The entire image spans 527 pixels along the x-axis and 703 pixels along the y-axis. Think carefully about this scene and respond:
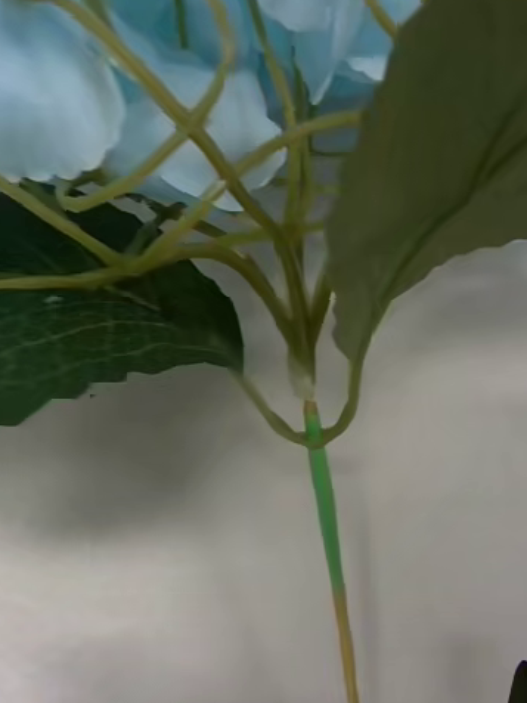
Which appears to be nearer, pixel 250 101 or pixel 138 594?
pixel 250 101

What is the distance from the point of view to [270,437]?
144mm

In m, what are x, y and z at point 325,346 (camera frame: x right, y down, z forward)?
(0.015, -0.001, 0.145)

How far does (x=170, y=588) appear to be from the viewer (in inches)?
5.58

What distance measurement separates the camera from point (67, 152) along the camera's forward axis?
0.080 m

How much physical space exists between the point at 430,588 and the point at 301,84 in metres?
0.124

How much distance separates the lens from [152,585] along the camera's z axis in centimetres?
14.1

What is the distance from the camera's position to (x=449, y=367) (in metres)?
0.148

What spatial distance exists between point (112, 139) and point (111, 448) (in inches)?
3.12

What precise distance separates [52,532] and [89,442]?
24 mm

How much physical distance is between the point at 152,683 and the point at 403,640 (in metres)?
0.067

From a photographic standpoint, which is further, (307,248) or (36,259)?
(307,248)

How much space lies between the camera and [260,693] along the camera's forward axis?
0.475 ft

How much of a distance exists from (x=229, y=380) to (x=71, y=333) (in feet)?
0.178

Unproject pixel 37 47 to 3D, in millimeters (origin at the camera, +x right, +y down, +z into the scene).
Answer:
(-29, -39, 76)

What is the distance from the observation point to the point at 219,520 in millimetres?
143

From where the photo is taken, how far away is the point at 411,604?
149 millimetres

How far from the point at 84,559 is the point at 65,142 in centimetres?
10.1

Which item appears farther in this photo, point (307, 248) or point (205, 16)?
point (307, 248)

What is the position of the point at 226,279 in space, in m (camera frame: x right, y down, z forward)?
(-0.009, -0.017, 0.141)

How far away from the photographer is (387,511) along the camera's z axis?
0.484 feet
